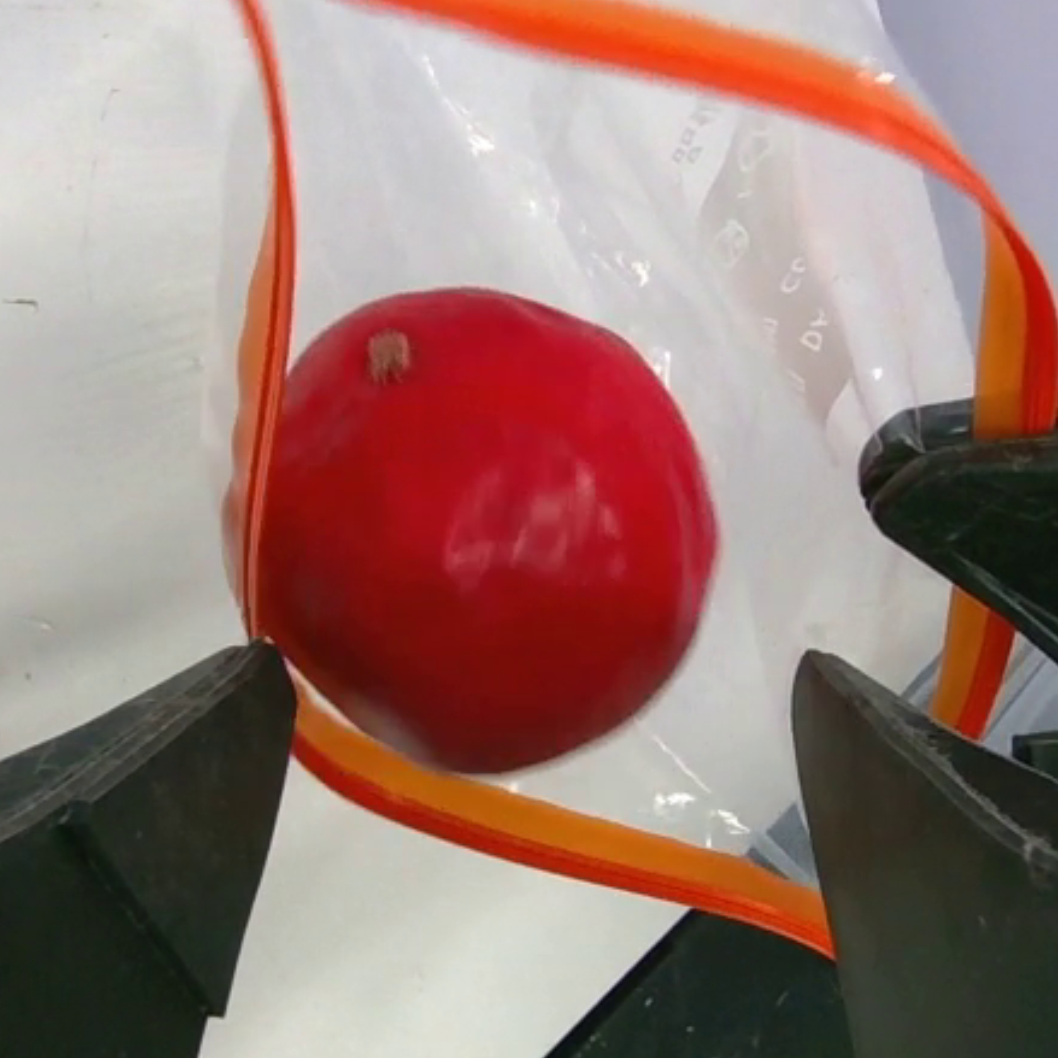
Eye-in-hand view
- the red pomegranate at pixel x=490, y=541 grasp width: 7 centimeters
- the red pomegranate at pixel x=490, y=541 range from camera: 14 centimeters
